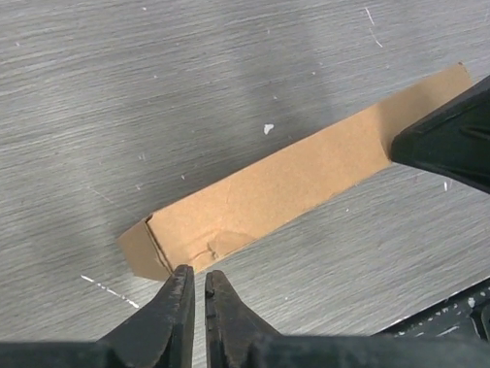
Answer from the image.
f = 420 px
jaw tip to the cardboard seen at 240,209 distance - 1.8 inches
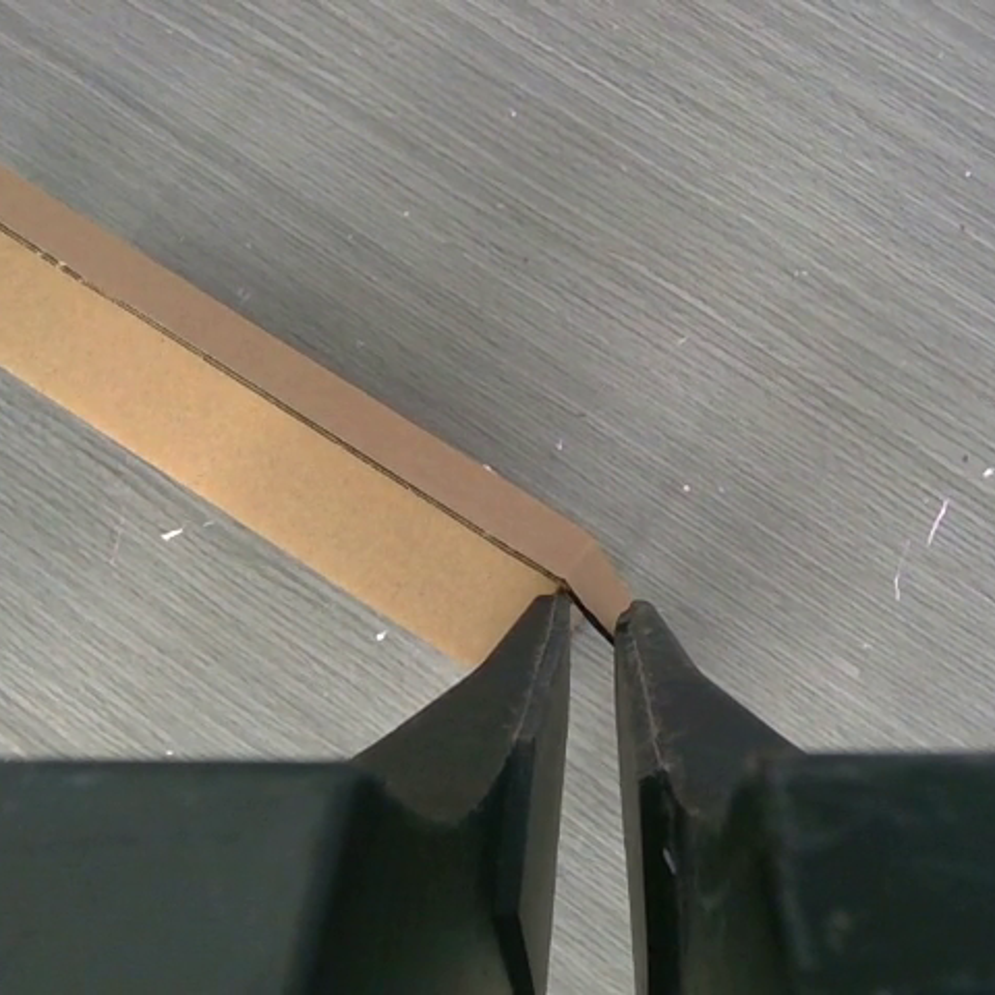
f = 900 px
jaw tip to the cardboard seen at 264,434 distance - 2.7 inches
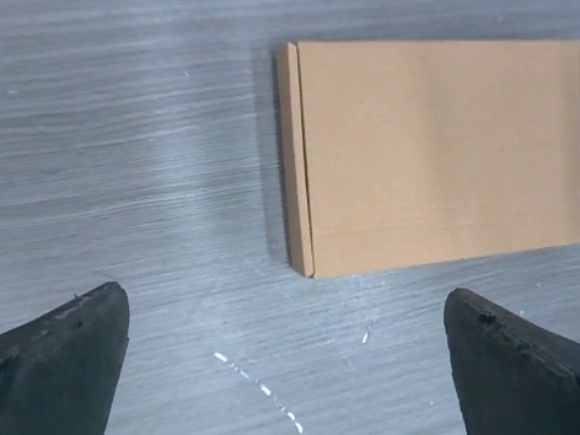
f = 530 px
jaw tip to the cardboard seen at 440,134 distance - 8.0 inches
